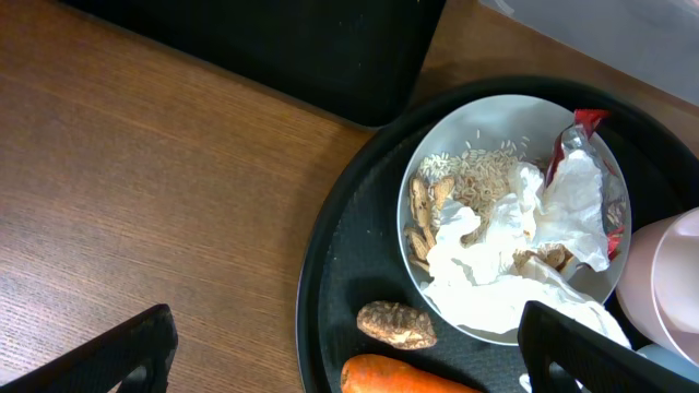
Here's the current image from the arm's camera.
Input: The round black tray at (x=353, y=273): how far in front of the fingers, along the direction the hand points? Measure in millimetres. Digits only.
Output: 143
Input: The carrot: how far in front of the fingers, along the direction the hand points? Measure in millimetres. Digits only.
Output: 96
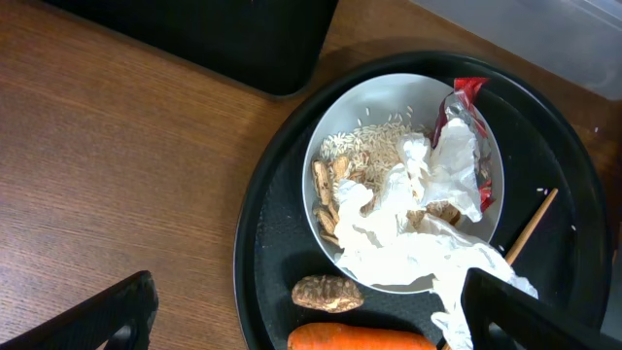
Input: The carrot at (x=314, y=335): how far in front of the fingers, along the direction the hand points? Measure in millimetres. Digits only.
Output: 101
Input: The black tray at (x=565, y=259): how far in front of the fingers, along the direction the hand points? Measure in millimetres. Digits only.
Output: 183
